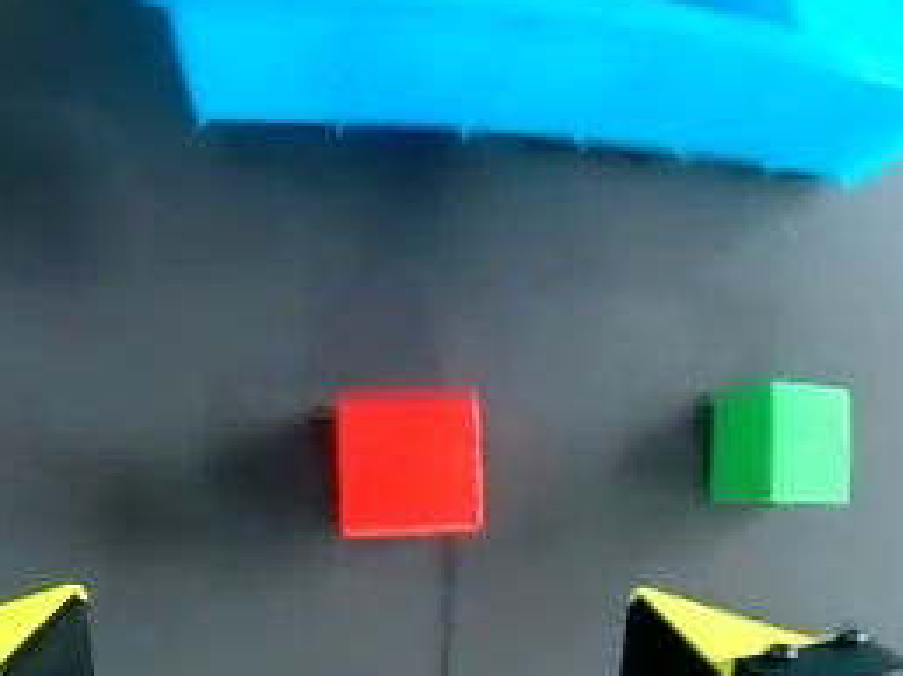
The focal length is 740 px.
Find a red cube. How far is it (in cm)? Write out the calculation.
Location: (407, 464)
Edges: (334, 465), (484, 465)
Apparent size = 484 - 334 = 150 px
Actual size ≈ 3.2 cm
Depth = focal length × actual size / apparent size = 740 × 3.2 / 150 = 15.8 cm
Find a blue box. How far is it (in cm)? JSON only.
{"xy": [323, 64], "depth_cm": 16.2}
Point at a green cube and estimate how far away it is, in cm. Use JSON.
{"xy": [778, 443], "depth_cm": 15.9}
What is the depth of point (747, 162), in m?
0.203
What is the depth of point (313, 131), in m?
0.196
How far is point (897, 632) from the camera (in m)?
0.181
